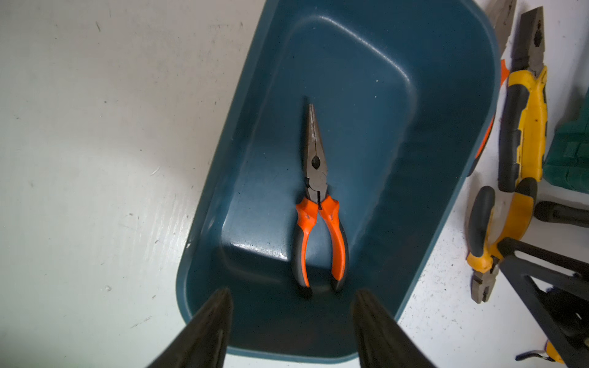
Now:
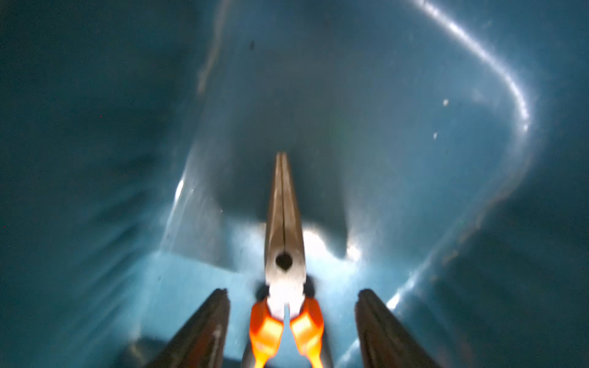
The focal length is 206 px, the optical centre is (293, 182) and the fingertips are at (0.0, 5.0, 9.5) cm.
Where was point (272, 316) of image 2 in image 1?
[311, 199]
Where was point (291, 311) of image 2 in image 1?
[321, 196]
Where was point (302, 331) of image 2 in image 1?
[328, 205]
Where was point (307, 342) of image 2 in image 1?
[331, 212]
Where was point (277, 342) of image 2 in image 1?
[315, 214]
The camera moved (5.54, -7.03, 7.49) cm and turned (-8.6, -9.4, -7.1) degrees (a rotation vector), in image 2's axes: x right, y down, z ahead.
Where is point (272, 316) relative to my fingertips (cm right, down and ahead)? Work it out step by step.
Match in image 1: (311, 199)
Lens distortion: small
Without the rotation = (311, 199) rotated by (8.6, 9.4, 7.1) degrees = (345, 172)
Shift in y = 172 - 316 = -144 px
Pixels from centre = 172 - 182 = -10 px
Depth = (focal length × move down - pixels from centre × move ahead) / shift = (206 × (-7.03) - (-10) × 7.49) / (-144) = (-1448.18 - (-74.9)) / (-144) = -1373.28 / (-144) = 9.5 cm
Right of the camera ≈ -1.0 cm
Down from the camera ≈ 5.8 cm
From the fingertips = (right, down, depth) - fingertips = (-1.0, 5.8, 9.5) - (0.0, 5.0, 9.5) = (-1.0, 0.8, 0.0) cm
Between the fingers? yes
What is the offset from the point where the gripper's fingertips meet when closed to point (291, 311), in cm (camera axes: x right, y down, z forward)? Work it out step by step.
Match in image 1: (321, 196)
Lens distortion: small
Without the rotation = (321, 196) rotated by (8.6, 9.4, 7.1) degrees = (356, 171)
Shift in y = 171 - 311 = -140 px
Pixels from centre = 171 - 182 = -11 px
Depth = (focal length × move down - pixels from centre × move ahead) / shift = (206 × (-7.03) - (-11) × 7.49) / (-140) = (-1448.18 - (-82.39)) / (-140) = -1365.79 / (-140) = 9.8 cm
Right of the camera ≈ -0.1 cm
Down from the camera ≈ 5.8 cm
From the fingertips = (right, down, depth) - fingertips = (-0.1, 5.8, 9.8) - (0.0, 5.0, 9.5) = (-0.1, 0.8, 0.3) cm
Between the fingers? yes
